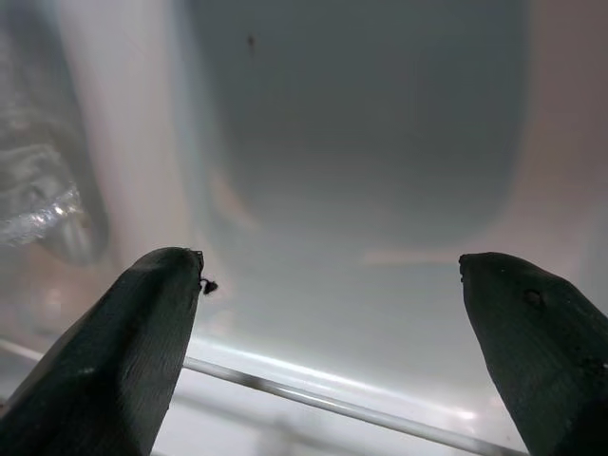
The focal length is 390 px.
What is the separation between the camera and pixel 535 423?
0.231 ft

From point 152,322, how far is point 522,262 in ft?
0.250

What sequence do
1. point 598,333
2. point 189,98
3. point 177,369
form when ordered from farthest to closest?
point 189,98 > point 177,369 > point 598,333

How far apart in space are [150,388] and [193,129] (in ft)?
0.462

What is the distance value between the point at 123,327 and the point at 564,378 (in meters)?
0.072

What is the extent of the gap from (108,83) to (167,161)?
0.151ft

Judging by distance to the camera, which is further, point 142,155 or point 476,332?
point 142,155

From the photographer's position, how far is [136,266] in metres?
0.082

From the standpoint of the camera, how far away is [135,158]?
19.9 cm

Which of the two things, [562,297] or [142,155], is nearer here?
[562,297]

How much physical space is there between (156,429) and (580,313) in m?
0.082

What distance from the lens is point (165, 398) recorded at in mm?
80

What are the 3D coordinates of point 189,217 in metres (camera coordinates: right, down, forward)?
(-0.061, -0.003, 0.205)

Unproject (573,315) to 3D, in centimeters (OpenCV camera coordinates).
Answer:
(4.6, 1.6, 6.5)

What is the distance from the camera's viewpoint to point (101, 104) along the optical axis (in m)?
0.192

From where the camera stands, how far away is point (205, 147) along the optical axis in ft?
0.616

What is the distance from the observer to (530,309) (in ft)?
0.229

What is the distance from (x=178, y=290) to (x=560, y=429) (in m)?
0.075

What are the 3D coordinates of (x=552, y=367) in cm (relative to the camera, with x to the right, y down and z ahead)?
(4.2, 2.5, 6.4)

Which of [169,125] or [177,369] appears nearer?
[177,369]

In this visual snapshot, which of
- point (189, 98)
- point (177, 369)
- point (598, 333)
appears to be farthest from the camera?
point (189, 98)

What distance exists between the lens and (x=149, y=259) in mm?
86

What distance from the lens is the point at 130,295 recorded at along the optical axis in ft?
0.225
